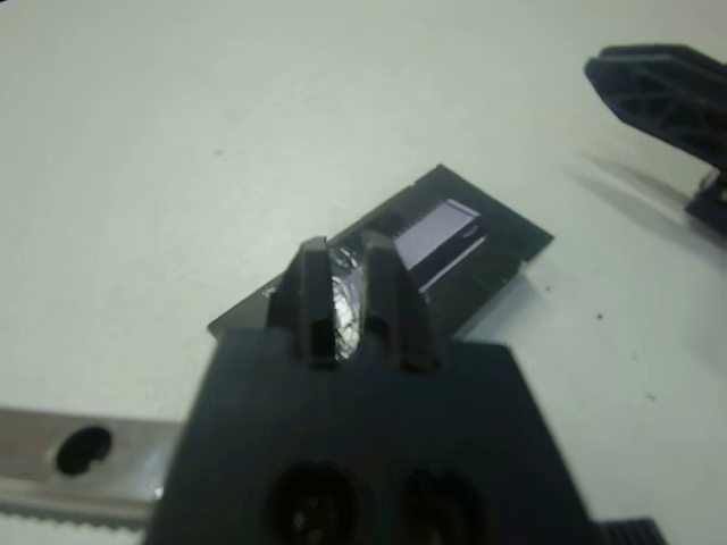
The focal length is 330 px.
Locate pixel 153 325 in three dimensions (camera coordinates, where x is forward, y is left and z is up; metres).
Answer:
(0.112, 0.063, -0.017)

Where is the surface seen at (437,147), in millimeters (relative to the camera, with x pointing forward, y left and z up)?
(164, -46, 62)

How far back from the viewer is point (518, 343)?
0.11 metres

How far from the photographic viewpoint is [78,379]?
103 mm

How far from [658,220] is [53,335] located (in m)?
0.24

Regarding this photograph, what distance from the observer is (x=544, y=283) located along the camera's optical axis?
12.5cm

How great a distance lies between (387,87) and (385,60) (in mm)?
29

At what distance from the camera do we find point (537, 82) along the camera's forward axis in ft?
0.65

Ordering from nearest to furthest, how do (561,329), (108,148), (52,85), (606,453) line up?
1. (606,453)
2. (561,329)
3. (108,148)
4. (52,85)

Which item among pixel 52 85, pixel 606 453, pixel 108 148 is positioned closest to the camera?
pixel 606 453

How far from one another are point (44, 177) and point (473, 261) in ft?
0.60

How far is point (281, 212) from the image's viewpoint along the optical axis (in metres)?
0.14

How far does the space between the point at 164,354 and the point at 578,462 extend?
0.13 meters

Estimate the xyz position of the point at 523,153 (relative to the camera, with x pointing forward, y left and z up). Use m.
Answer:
(0.163, -0.087, 0.059)

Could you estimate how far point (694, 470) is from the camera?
9.2 centimetres

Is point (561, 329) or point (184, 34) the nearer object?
point (561, 329)

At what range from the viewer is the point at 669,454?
0.10 m

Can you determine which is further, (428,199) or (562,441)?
(428,199)

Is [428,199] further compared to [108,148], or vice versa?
[108,148]

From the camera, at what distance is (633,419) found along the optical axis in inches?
3.95

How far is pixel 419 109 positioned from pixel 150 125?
13.8 centimetres

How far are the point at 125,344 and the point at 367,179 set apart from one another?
0.11 meters

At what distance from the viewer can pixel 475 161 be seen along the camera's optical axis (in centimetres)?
15.9
